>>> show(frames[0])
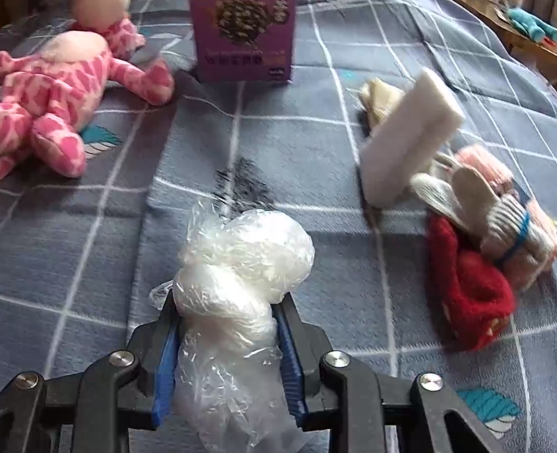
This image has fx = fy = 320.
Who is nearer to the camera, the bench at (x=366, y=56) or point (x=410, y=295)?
The closer one is point (x=410, y=295).
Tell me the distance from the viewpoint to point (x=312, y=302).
The camera is 7.3 inches from point (x=312, y=302).
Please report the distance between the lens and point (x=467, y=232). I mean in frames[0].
I'd estimate 7.5 inches.
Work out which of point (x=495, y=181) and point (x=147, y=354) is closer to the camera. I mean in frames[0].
Going with point (x=147, y=354).
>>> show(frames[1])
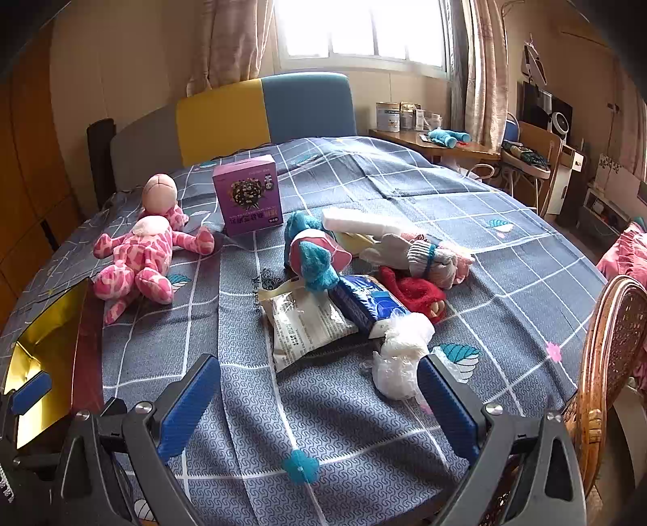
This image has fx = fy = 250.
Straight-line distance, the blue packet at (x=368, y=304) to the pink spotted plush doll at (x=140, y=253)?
Straight line: 12.0 inches.
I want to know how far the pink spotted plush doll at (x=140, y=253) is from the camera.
About 11.0 inches.
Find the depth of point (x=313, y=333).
The depth is 8.8 inches.
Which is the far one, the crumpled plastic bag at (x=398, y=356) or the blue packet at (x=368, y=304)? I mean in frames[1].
Looks like the blue packet.
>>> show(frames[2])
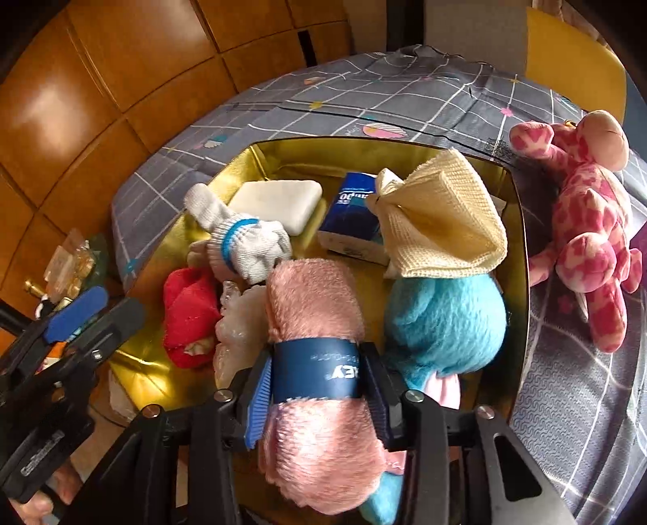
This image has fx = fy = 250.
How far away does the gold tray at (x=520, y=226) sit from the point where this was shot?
Roughly 4.8 inches.
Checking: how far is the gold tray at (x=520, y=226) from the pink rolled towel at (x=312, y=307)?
Estimated: 5.7 inches.
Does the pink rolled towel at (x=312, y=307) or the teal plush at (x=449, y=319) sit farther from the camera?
The pink rolled towel is deeper.
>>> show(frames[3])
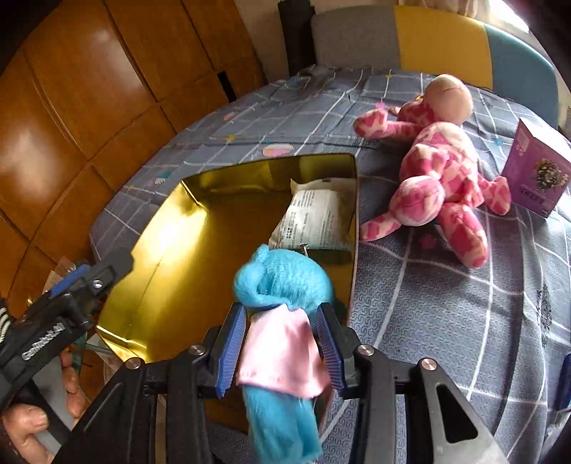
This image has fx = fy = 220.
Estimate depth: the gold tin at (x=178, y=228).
I'd say 12.8 inches.
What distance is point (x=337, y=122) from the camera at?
14.8 inches.
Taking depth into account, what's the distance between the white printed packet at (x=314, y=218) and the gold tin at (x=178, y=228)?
That's roughly 9.0 inches.
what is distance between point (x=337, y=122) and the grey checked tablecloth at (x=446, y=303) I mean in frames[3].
It comes to 14.9 inches.
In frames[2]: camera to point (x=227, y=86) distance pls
Maybe 25.1 inches.
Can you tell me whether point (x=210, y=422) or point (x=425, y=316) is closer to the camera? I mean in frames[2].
Point (x=210, y=422) is in front.
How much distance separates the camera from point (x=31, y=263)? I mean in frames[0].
Looks like 6.9 inches.
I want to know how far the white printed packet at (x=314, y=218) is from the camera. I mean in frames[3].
I'd say 8.4 inches.
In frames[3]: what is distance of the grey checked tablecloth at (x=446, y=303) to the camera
It's roughly 5.9 inches from the lens.
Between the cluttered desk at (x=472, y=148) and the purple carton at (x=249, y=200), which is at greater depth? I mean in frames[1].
The cluttered desk is farther.
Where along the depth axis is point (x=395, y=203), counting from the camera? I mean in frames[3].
I'd estimate 5.8 inches.
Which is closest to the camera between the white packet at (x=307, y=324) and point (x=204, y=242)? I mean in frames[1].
The closer one is the white packet at (x=307, y=324).
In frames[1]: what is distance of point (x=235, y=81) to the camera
It's roughly 31.4 inches from the lens.
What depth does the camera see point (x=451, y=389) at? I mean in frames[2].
Depth: 4.0 inches.
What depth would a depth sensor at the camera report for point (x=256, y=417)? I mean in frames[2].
It's about 2.9 inches away.
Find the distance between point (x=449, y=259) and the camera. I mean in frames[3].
It's about 6.7 inches away.
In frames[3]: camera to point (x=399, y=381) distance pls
2.4 inches, roughly.
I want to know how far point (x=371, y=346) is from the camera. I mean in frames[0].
Close to 6.7 inches.
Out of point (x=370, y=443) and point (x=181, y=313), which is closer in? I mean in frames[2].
Should be point (x=370, y=443).
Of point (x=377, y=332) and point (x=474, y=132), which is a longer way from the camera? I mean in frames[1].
The farther one is point (x=474, y=132).
